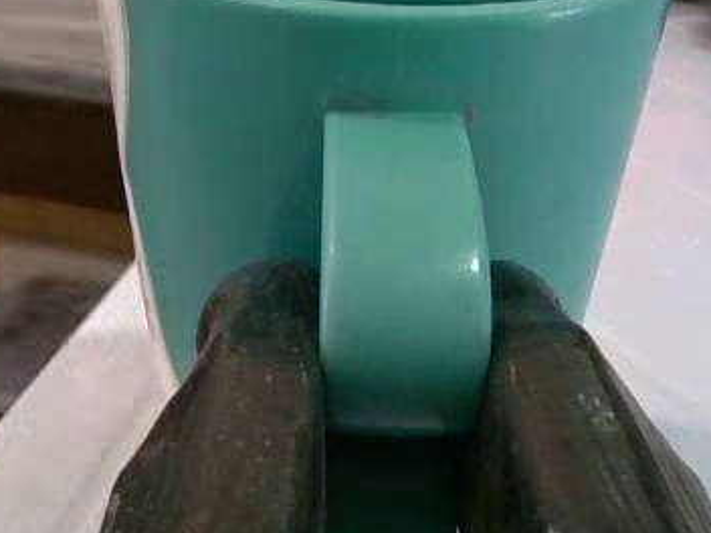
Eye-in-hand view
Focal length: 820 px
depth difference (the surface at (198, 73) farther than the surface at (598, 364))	2.3 cm
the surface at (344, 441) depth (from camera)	7.6 cm
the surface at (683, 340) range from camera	24.6 cm
